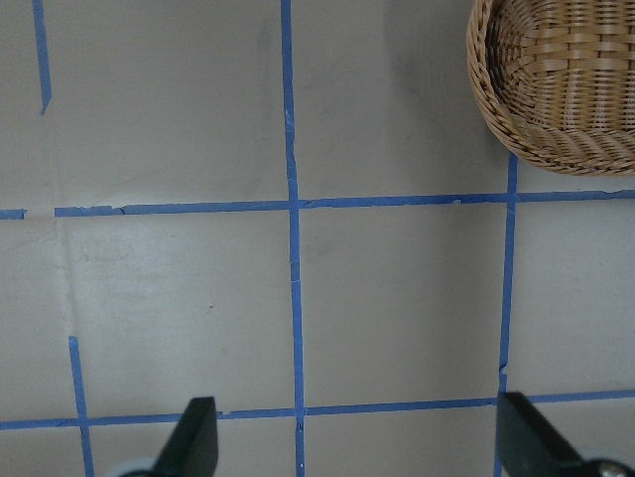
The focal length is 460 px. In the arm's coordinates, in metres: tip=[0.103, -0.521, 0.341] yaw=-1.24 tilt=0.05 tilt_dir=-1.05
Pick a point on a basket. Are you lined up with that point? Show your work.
Basket: pixel (552, 62)
Where the gripper would land: (317, 260)
Error right in the image ≈ 0.240 m
Error up in the image ≈ 0.198 m
Image right, in the arm's axes = (cos(yaw), sin(yaw)) = (cos(-1.24), sin(-1.24)) = (0.325, -0.946)
Image up, in the arm's axes = (-sin(yaw), cos(yaw)) = (0.946, 0.325)
Move = error right * image right + error up * image up = 0.240 * (0.325, -0.946) + 0.198 * (0.946, 0.325) = (0.265, -0.163) m
Target = tip + move = (0.103, -0.521) + (0.265, -0.163) = (0.368, -0.684) m
Length of the move = sqrt(0.265^2 + (-0.163)^2) = 0.311 m
Lined up (within 0.02 m)? 0.311 >= 0.02, so no
